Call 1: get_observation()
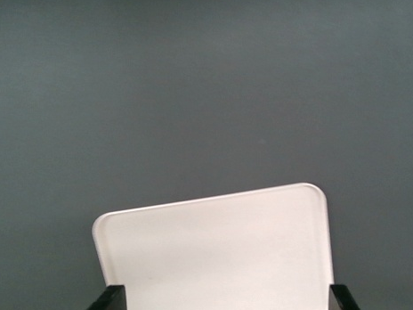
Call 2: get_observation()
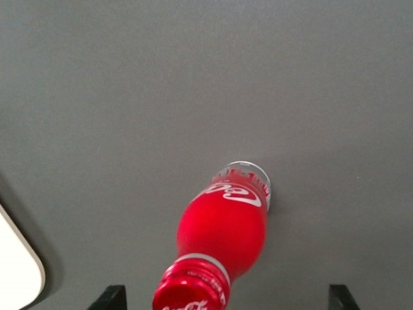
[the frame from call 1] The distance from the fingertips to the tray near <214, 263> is 17.6 in.
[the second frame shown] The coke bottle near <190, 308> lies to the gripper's left.
